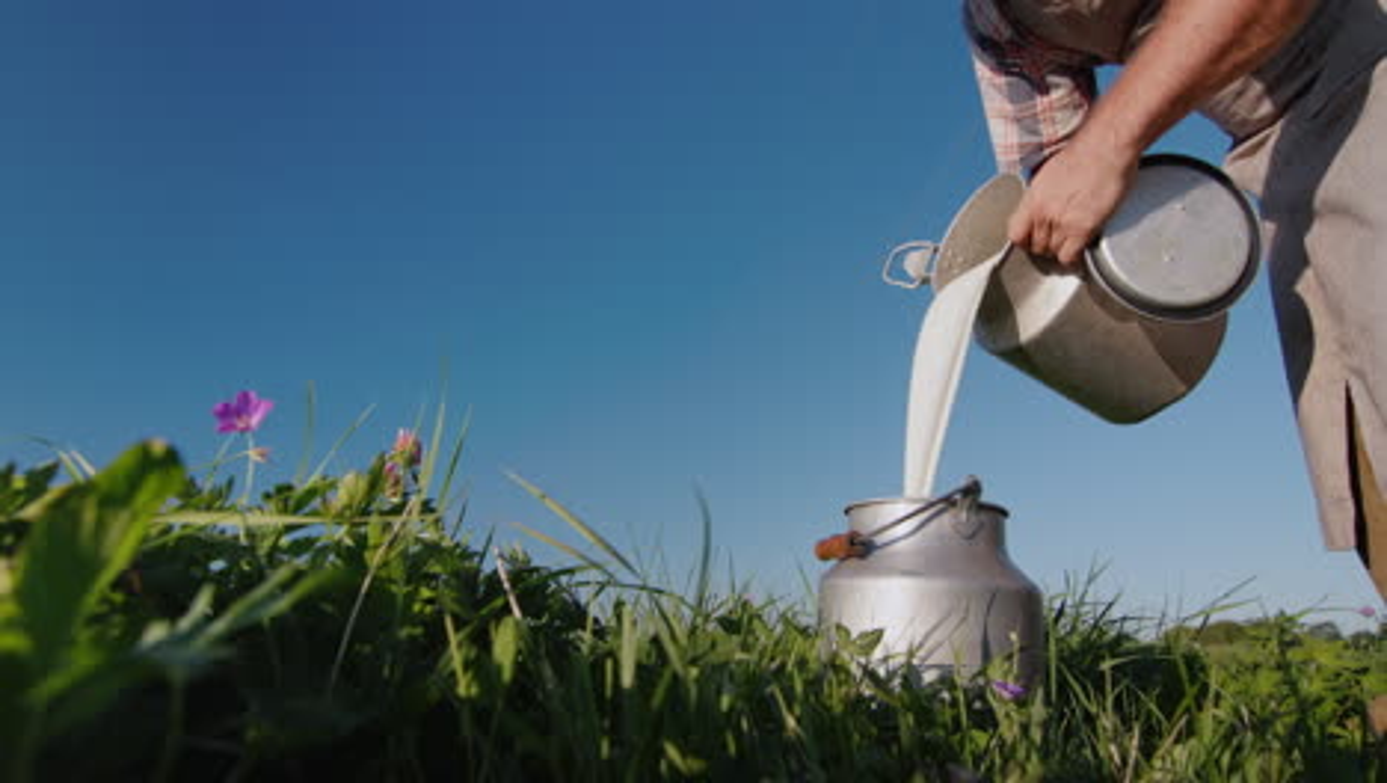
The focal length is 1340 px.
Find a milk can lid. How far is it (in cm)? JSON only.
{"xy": [1178, 241], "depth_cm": 122.1}
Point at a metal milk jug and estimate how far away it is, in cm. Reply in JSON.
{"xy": [1115, 289], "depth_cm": 121.4}
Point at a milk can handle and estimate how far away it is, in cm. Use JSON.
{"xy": [872, 535], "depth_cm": 115.6}
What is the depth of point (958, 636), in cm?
110.0
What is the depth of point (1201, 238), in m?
1.23
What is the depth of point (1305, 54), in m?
1.28
